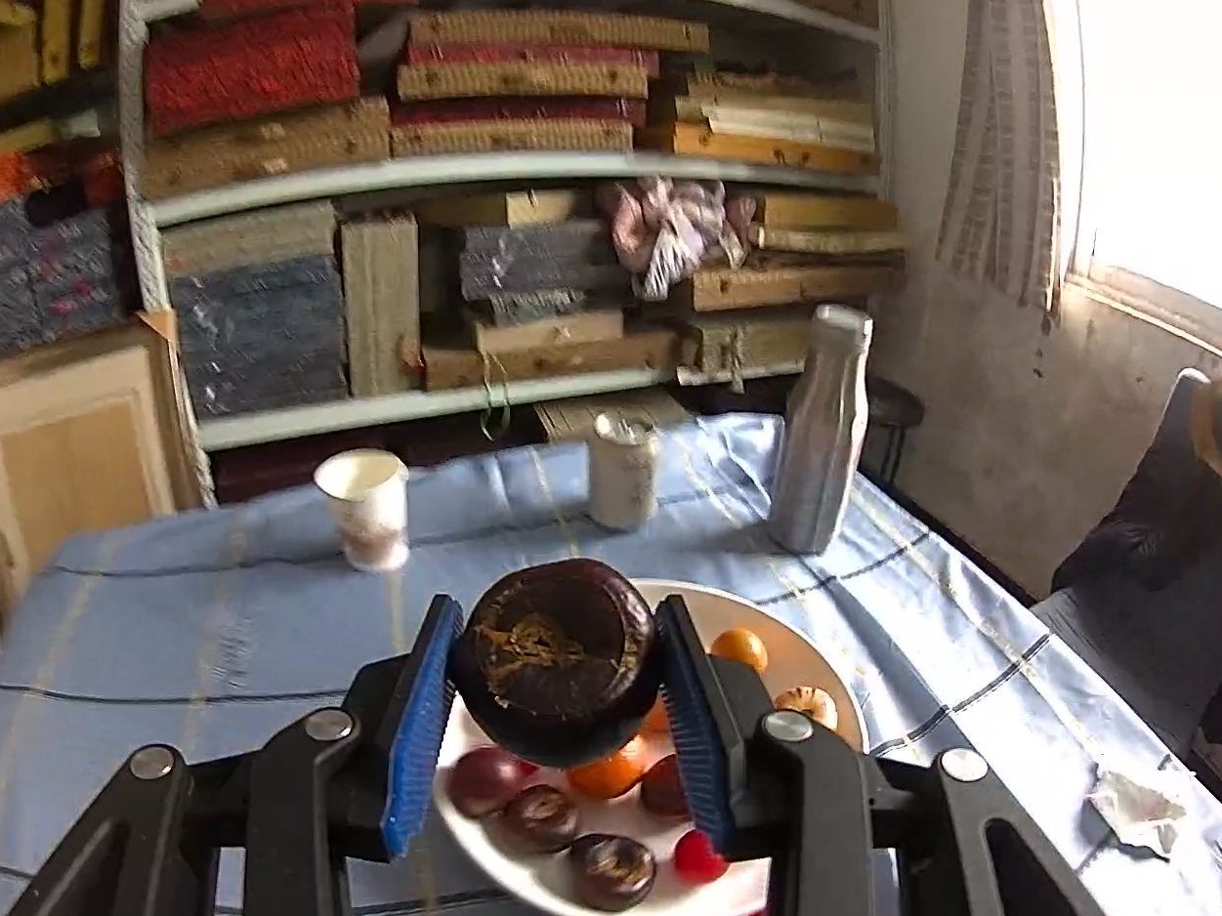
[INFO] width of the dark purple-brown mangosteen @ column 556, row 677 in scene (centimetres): 4
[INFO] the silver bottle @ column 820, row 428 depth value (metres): 0.46
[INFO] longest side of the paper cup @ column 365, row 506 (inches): 4
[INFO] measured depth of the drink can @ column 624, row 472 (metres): 0.52
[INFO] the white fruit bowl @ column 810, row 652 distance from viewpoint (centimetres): 36
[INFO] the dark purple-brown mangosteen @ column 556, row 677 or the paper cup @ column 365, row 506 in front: dark purple-brown mangosteen
